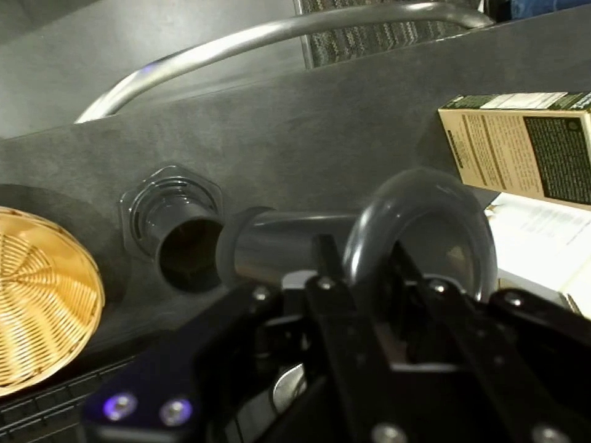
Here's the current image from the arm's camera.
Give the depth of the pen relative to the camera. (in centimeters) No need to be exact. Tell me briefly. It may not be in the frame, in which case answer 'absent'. absent
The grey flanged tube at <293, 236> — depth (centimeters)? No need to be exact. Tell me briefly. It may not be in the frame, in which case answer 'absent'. In camera coordinates, the grey flanged tube at <293, 236> has a depth of 21 cm.
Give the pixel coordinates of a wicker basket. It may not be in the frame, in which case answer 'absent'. <38, 307>
